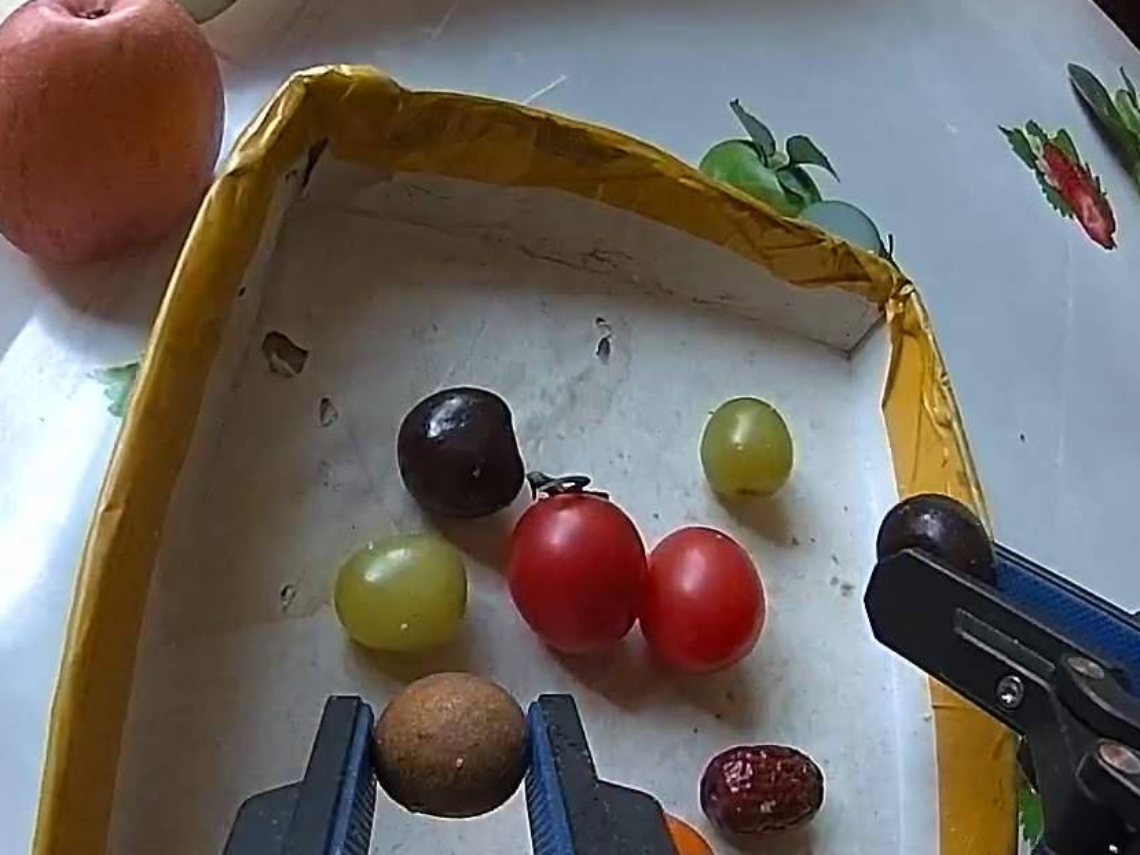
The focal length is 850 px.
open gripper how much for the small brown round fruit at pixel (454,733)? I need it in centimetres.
2.0 cm
